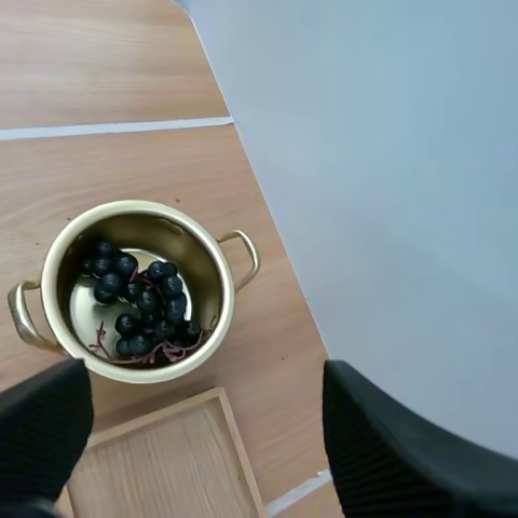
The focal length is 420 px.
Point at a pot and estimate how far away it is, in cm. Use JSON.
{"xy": [151, 231], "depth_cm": 41.8}
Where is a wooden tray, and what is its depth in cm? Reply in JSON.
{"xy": [176, 463], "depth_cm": 38.1}
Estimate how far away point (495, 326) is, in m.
0.314
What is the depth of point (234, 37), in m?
0.528
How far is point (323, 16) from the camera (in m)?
0.396
